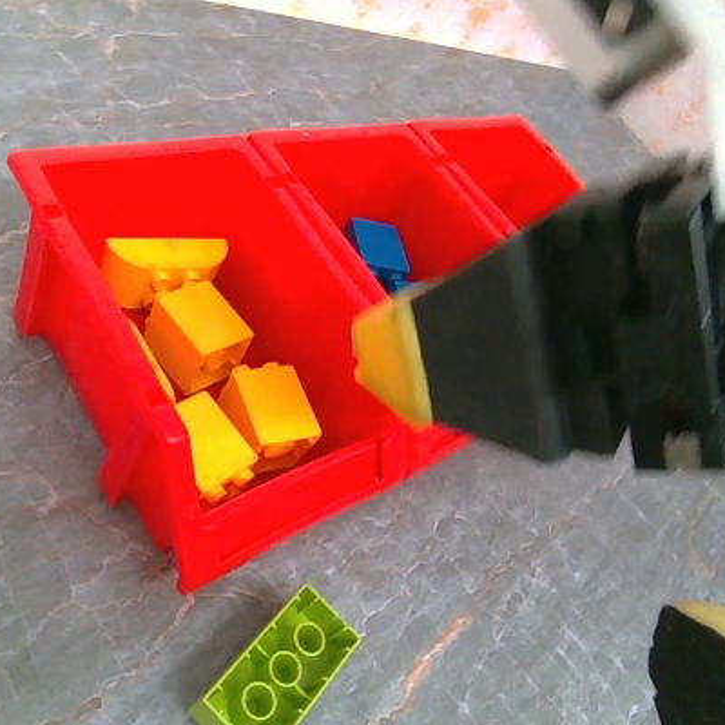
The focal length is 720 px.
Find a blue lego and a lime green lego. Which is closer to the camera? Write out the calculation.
Blue lego: at (376, 240), depth ≈ 42.1 cm
Lime green lego: at (254, 707), depth ≈ 25.9 cm
Compare the depths: 25.9 < 42.1
Closer to the camera: lime green lego
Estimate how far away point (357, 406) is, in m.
0.321
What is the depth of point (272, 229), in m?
0.340
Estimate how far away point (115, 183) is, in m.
0.313
